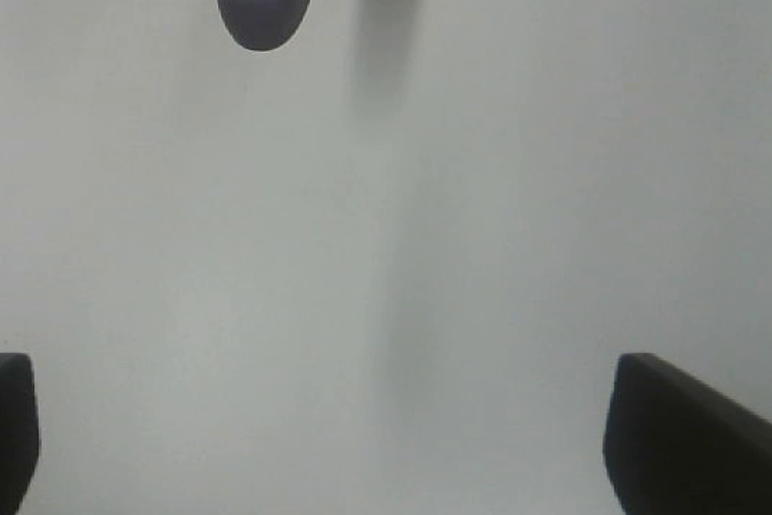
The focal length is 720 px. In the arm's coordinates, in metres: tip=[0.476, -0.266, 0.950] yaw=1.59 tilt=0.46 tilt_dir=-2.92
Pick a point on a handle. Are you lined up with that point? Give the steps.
Handle: pixel (263, 6)
Going straight down, the gripper lands at: (358, 322)
Offset right in the image: about -0.026 m
Offset up in the image: about 0.107 m
Image right, in the arm's axes = (cos(yaw), sin(yaw)) = (cos(1.59), sin(1.59)) = (-0.019, 1.000)
Image up, in the arm's axes = (-sin(yaw), cos(yaw)) = (-1.000, -0.019)
Move = offset right * image right + offset up * image up = -0.026 * (-0.019, 1.000) + 0.107 * (-1.000, -0.019) = (-0.107, -0.028) m
Goal = tip + move = (0.476, -0.266) + (-0.107, -0.028) = (0.369, -0.294) m
Distance to move = sqrt((-0.107)^2 + (-0.028)^2) = 0.111 m
Lined up (within 0.02 m)? 0.111 >= 0.02, so no
